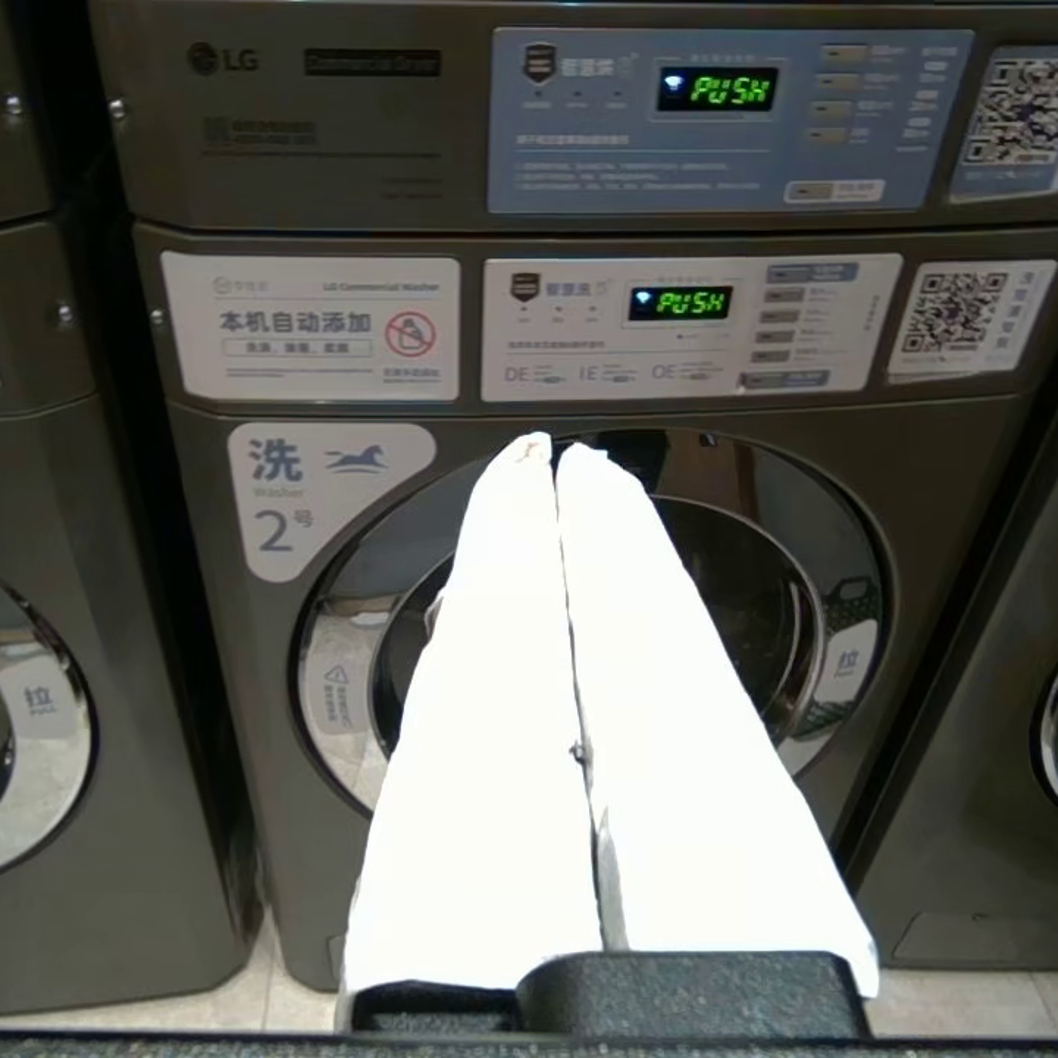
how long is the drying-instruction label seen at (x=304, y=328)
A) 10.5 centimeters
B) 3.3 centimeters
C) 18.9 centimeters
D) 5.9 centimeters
C
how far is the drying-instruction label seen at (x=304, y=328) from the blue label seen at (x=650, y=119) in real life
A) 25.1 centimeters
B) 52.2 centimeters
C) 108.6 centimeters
A
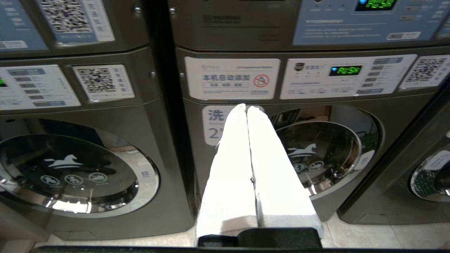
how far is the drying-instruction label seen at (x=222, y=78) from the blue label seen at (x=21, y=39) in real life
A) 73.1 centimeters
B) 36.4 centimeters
B
